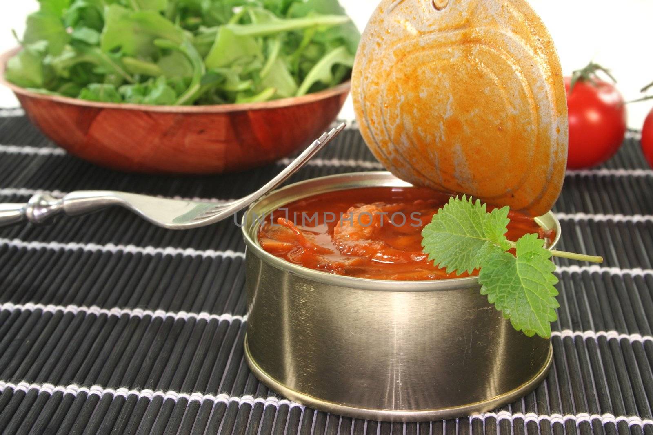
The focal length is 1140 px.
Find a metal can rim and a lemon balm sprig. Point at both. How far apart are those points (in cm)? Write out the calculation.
Metal can rim: at (353, 280), depth ≈ 30.7 cm
Lemon balm sprig: at (496, 265), depth ≈ 30.5 cm
Gap in the image plane ≈ 3.8 cm
Depth gap = 30.7 - 30.5 = 0.2 cm
Distance = sqrt(gap in the image plane^2 + depth gap^2) = sqrt(3.8^2 + 0.2^2) = 3.8 cm
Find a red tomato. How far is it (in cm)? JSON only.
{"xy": [594, 122], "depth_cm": 48.4}
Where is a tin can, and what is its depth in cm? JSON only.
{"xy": [381, 331], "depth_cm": 31.4}
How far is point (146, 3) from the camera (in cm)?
46.7
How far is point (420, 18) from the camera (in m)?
0.344
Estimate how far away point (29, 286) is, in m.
0.400
